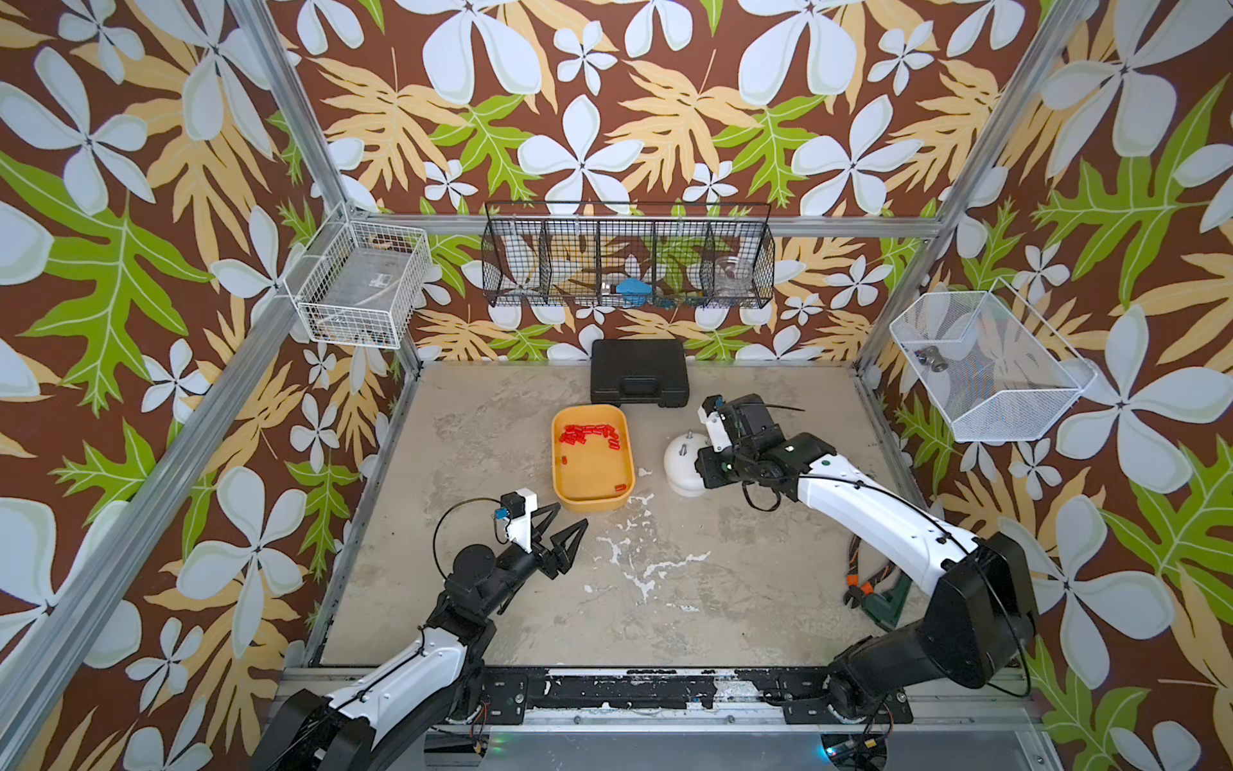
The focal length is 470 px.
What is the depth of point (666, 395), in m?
1.11
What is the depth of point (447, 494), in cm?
99.3
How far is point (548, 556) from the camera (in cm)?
70.9
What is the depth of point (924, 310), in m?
1.04
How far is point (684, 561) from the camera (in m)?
0.90
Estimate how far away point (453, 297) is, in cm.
110.8
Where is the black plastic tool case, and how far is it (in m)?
(623, 370), 1.162 m
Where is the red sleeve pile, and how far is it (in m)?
(576, 433), 1.081 m
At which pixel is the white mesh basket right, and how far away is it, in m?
(995, 370), 0.829 m
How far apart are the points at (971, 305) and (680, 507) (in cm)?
67.3
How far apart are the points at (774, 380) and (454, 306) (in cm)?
81.5
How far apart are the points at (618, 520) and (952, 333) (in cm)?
77.0
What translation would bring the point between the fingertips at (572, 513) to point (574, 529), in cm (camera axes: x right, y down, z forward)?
0.8, 1.3, -5.1
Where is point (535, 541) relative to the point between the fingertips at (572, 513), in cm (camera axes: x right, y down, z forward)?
-5.2, 2.9, -6.6
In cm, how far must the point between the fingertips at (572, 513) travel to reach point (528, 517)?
10.9
